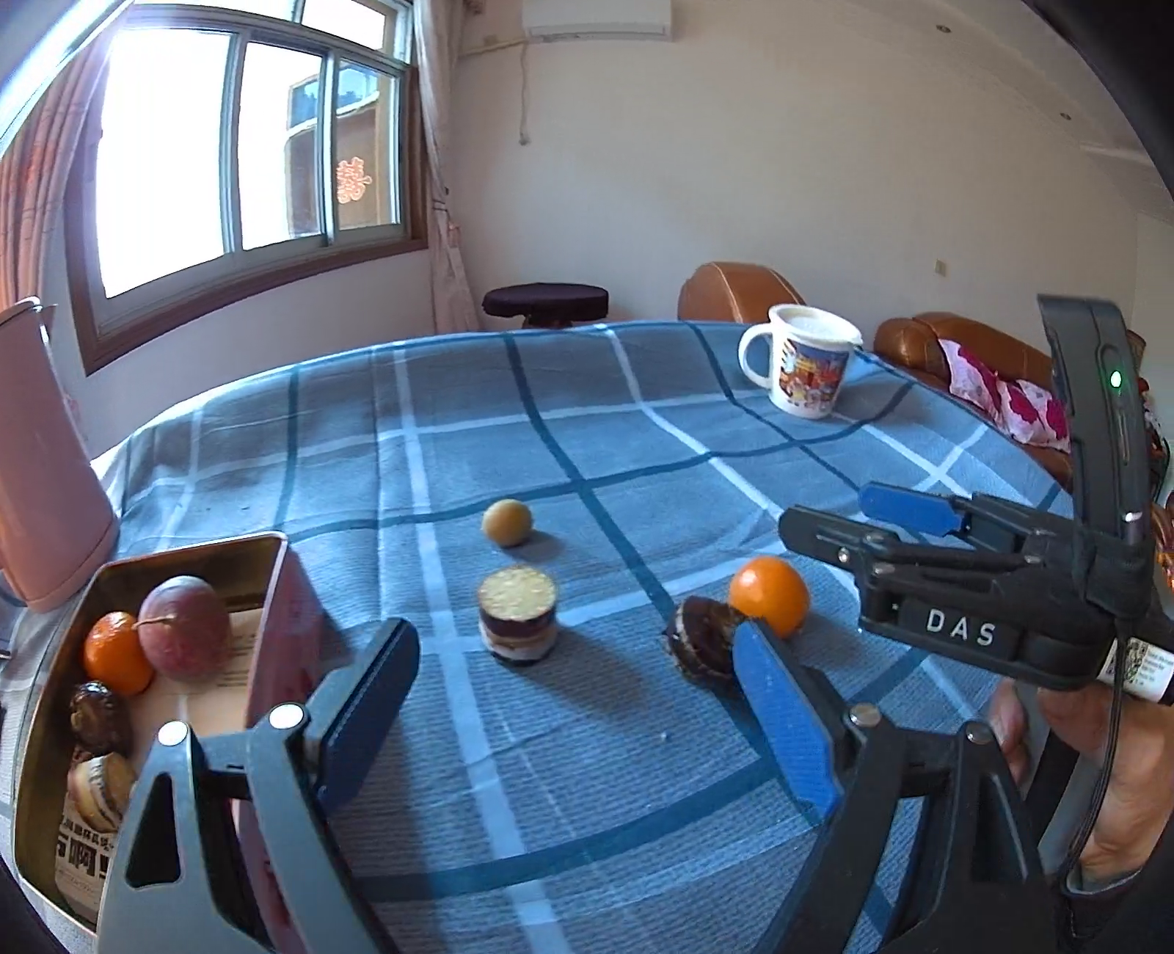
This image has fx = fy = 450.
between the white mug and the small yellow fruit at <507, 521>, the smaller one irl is the small yellow fruit.
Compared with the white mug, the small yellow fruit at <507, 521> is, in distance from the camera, closer.
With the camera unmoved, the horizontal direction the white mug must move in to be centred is left.
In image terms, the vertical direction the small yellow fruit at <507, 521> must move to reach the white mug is up.
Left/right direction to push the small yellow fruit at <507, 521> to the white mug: right.
